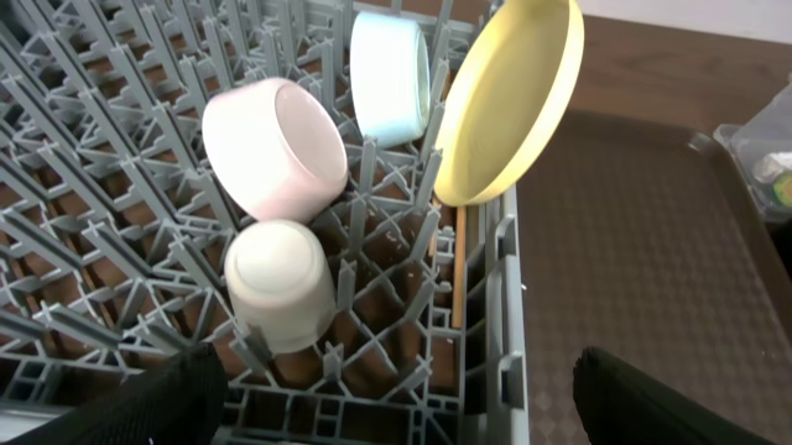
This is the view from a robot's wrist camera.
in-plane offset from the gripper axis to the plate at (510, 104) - Right by 4 inches, up by 1 inch.
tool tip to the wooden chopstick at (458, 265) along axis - 9 inches.
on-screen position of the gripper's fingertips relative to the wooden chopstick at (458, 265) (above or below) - Below.
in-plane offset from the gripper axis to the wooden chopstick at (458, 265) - Shift 2 inches to the right and 4 inches down.
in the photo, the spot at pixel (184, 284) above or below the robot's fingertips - Above.
